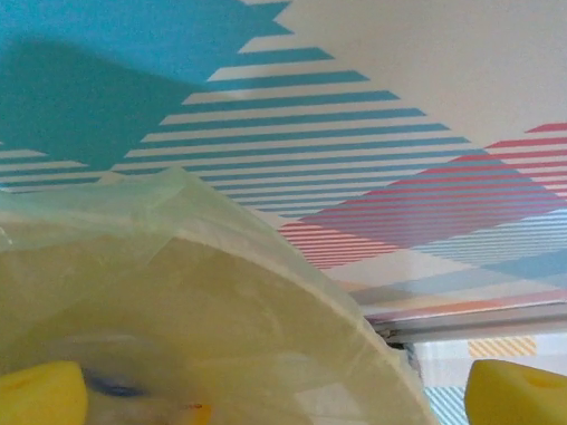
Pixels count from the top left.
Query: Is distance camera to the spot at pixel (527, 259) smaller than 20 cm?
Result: no
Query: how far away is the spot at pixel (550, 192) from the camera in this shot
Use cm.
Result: 17 cm
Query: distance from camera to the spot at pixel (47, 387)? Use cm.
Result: 8 cm
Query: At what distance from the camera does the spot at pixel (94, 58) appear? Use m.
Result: 0.09 m
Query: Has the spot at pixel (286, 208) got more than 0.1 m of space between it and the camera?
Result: yes
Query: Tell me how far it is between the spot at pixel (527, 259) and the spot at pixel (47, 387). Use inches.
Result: 12 in
